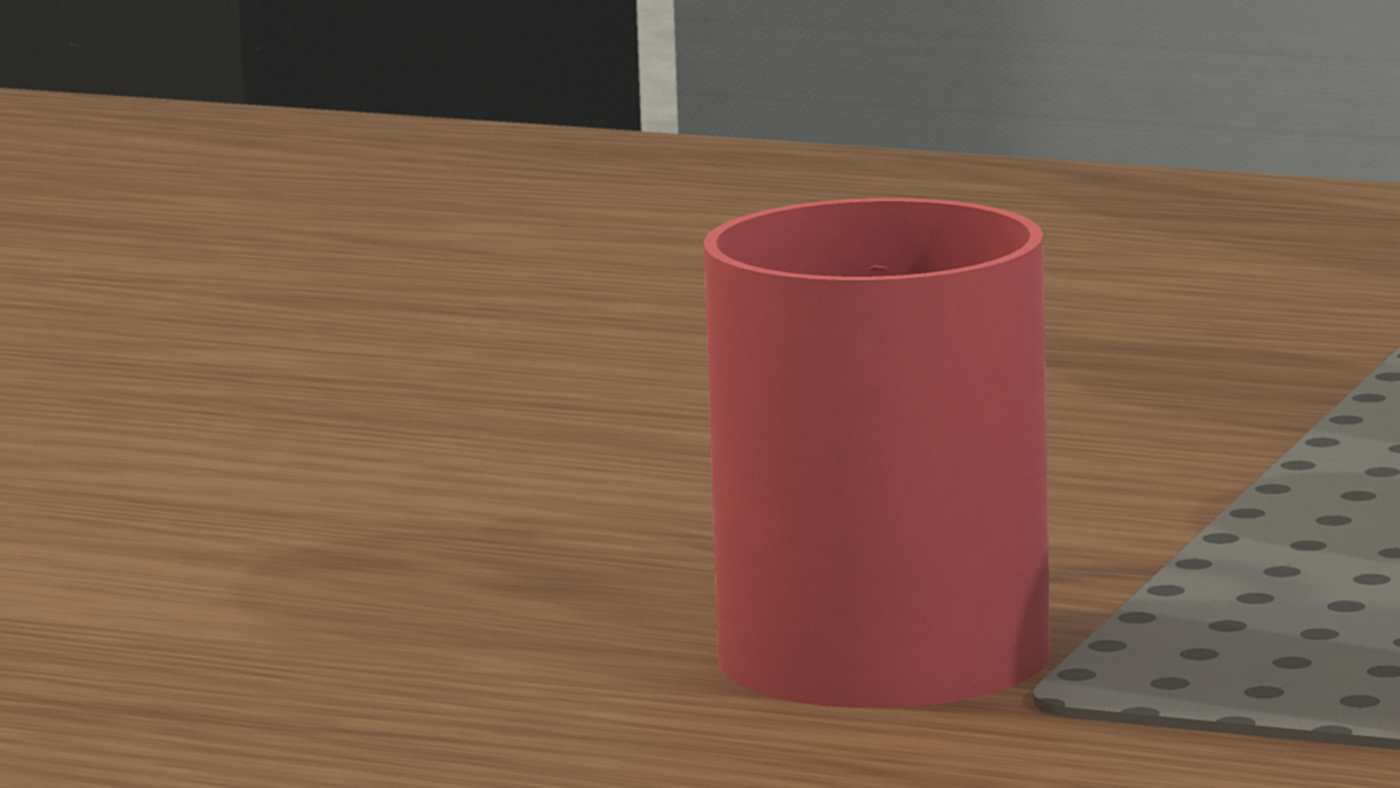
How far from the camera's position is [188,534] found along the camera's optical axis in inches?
61.38

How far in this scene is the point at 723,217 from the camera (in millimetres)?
1891

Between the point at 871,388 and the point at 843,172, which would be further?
the point at 843,172

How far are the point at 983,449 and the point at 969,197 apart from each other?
0.525 meters

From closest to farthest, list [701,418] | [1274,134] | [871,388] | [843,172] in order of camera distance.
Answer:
[871,388] → [701,418] → [843,172] → [1274,134]

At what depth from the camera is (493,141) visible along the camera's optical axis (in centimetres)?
201.1

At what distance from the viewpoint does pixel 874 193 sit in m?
1.917

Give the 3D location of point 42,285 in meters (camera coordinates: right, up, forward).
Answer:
(-0.210, 0.035, 1.832)

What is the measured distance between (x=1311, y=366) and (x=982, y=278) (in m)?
0.331

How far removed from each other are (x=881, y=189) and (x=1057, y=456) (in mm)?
331

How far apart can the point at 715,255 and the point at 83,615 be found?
0.689 feet

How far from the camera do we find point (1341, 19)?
317.2 cm

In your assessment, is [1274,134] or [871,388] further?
[1274,134]

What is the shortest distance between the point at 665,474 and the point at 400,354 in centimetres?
16.1

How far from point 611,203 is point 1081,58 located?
1.355m

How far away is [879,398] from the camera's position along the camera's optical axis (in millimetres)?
1377

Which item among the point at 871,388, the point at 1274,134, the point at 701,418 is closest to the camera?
the point at 871,388

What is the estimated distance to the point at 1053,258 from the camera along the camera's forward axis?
1824 mm

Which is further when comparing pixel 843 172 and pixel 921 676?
pixel 843 172

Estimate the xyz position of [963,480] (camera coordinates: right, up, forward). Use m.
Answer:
(0.064, -0.021, 1.387)

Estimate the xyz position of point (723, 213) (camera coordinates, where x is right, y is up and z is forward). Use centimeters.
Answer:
(0.8, 6.0, 189.7)

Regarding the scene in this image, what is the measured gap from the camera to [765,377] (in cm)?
138.6

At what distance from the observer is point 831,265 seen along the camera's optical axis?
1.449 metres
